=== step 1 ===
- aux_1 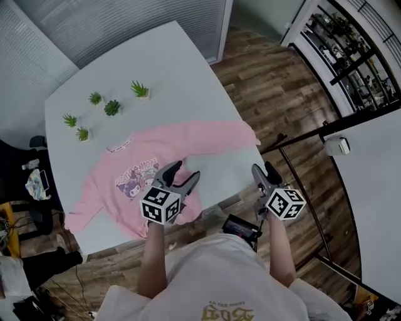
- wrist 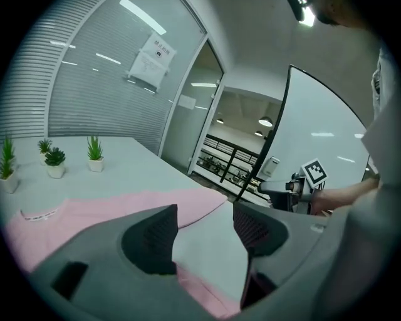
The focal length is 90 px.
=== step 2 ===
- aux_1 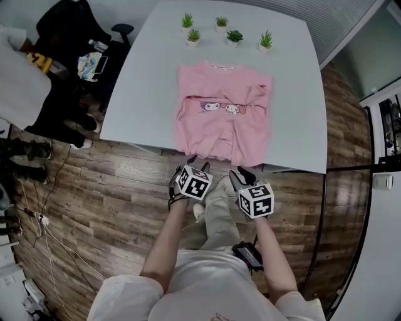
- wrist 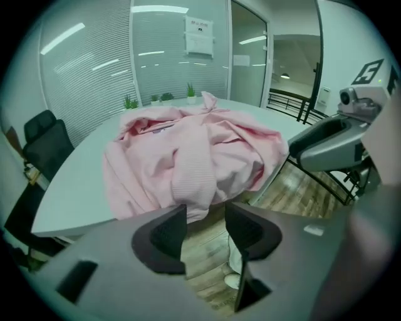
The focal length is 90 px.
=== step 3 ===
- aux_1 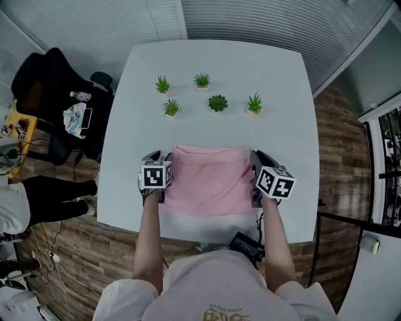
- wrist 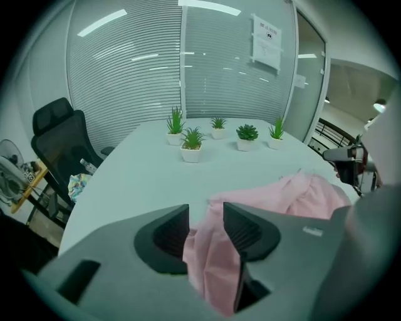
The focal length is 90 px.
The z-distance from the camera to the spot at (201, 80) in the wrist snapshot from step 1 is 51.5 inches.
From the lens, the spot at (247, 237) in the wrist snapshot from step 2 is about 2.7 inches away.
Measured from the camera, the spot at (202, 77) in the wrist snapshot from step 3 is 22.1 inches away.
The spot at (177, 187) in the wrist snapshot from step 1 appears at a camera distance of 13.8 inches.
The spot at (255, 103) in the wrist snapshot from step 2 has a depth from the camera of 62.7 inches.
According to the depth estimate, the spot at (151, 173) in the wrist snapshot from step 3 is 8.9 inches from the camera.
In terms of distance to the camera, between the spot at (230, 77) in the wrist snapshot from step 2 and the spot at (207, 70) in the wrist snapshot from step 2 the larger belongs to the spot at (230, 77) in the wrist snapshot from step 2.
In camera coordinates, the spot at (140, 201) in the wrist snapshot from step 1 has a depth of 8.7 inches.
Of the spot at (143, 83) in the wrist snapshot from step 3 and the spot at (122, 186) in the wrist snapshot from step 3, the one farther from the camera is the spot at (143, 83) in the wrist snapshot from step 3.
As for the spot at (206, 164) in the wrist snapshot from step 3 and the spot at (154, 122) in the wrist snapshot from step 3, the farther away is the spot at (154, 122) in the wrist snapshot from step 3.
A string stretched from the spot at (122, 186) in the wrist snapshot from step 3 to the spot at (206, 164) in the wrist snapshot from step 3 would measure 8.8 inches.
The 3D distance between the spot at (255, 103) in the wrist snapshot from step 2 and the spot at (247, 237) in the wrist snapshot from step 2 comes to 85.6 inches.
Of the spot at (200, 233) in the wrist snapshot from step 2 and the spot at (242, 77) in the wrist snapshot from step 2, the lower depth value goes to the spot at (200, 233) in the wrist snapshot from step 2.
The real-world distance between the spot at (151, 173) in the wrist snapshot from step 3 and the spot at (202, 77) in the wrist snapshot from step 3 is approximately 28.3 inches.
